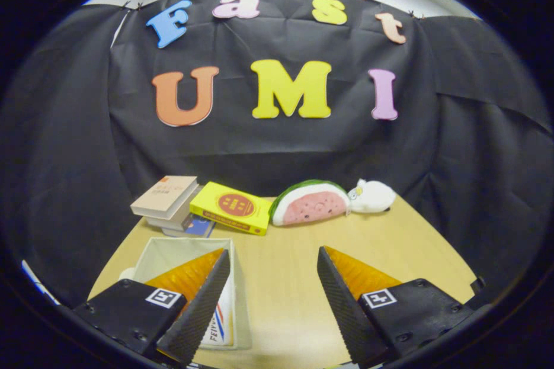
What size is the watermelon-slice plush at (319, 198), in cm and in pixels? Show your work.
Actual size: about 27.7 cm
Opposite edges: (270, 208), (347, 193)
Apparent size = sqrt((347 - 270)^2 + (208 - 193)^2) = 78 px
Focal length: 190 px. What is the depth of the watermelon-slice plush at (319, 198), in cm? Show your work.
Distance = focal length * actual size / apparent size = 190 * 27.7 / 78 = 67.5 cm
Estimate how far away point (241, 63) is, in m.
0.696
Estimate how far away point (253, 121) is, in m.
0.792
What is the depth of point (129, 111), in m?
0.705
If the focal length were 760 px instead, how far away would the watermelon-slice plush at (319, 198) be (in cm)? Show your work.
Distance = focal length * actual size / apparent size = 760 * 27.7 / 78 = 269.9 cm
